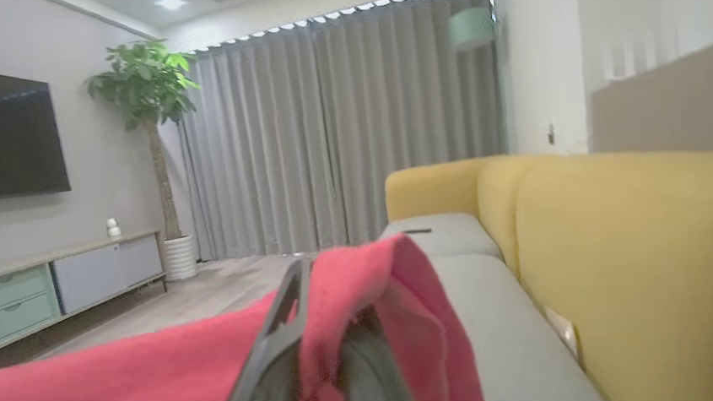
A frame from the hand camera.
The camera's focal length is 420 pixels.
- straight-line distance the surface at <655, 73> to the surface at <340, 0>: 305 cm.
- depth to the surface at <668, 8>: 156 cm.
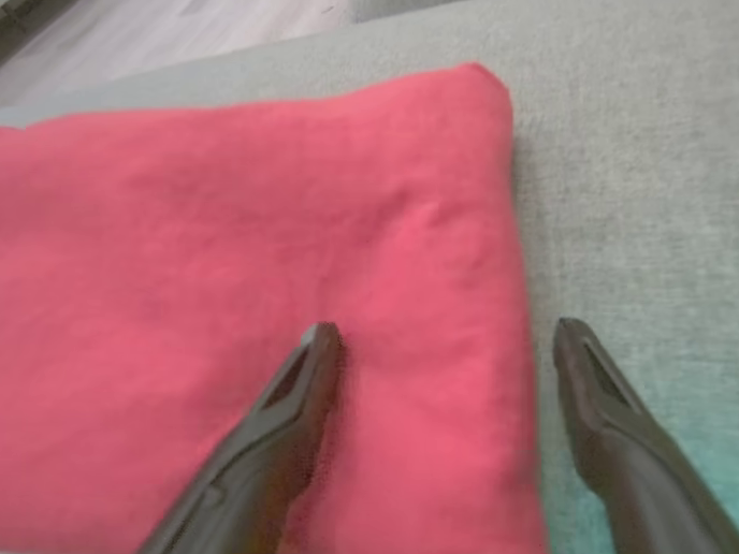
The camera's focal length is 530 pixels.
- straight-line distance the surface at <429, 208> to the surface at <471, 283>: 2 cm.
- depth to the surface at <351, 263>: 11 cm.
